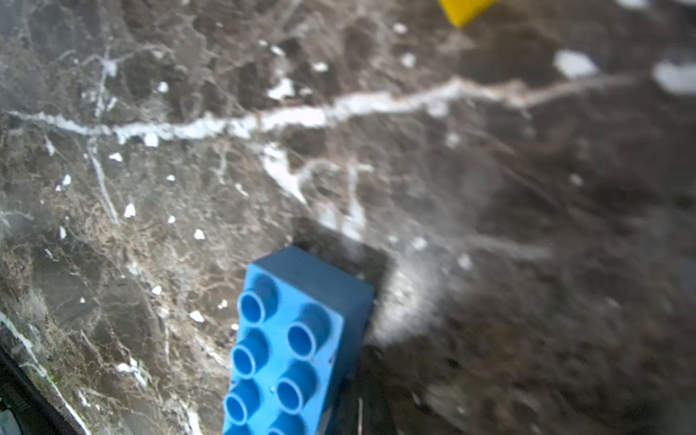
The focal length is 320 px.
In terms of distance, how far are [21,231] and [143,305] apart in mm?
126

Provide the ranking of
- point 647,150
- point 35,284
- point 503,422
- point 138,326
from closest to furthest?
point 647,150 < point 503,422 < point 138,326 < point 35,284

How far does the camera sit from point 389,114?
0.269 feet

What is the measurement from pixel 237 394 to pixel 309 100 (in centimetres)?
8.2

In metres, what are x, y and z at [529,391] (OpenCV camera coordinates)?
(0.044, 0.039, 0.078)

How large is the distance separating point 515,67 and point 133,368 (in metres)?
0.206

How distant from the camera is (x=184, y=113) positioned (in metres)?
0.118

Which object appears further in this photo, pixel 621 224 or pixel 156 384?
pixel 156 384

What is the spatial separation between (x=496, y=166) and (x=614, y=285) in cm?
3.3

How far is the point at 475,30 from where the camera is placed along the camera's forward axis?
0.227ft

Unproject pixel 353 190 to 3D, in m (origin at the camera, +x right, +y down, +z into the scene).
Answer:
(0.002, -0.007, 0.091)

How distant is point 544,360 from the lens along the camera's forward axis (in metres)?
0.075

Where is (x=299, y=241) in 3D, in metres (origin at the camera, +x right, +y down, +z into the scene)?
(-0.015, 0.007, 0.104)

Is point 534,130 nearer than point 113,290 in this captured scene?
Yes

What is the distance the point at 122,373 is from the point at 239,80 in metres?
0.162

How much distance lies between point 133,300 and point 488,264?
0.529ft

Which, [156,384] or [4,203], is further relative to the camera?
[4,203]

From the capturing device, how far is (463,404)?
0.087 meters

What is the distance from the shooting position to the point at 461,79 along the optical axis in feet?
0.238

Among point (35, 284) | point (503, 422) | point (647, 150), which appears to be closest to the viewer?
point (647, 150)

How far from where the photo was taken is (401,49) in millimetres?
78

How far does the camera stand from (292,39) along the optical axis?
9.2cm

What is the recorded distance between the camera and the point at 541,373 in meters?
0.076
